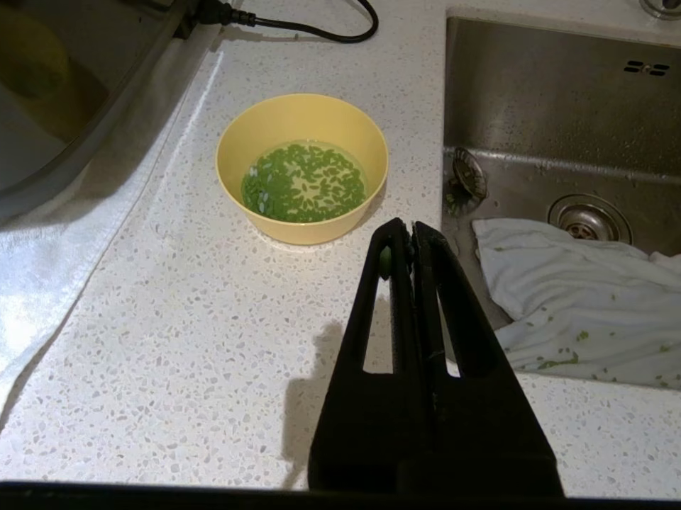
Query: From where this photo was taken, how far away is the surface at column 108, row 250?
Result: The camera is separated from the surface at column 108, row 250 by 12.3 inches.
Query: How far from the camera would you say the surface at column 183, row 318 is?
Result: The camera is separated from the surface at column 183, row 318 by 11.3 inches.
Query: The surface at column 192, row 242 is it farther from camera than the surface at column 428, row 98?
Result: no
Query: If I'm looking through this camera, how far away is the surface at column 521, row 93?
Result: From where the picture was taken, the surface at column 521, row 93 is about 19.0 inches away.
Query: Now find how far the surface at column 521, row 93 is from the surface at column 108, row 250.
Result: The real-world distance between the surface at column 108, row 250 and the surface at column 521, row 93 is approximately 16.8 inches.
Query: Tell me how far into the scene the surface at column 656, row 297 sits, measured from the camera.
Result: Relative to the camera, the surface at column 656, row 297 sits at a depth of 16.6 inches.
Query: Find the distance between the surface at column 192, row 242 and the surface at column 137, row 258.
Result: The distance of the surface at column 192, row 242 from the surface at column 137, row 258 is about 1.4 inches.
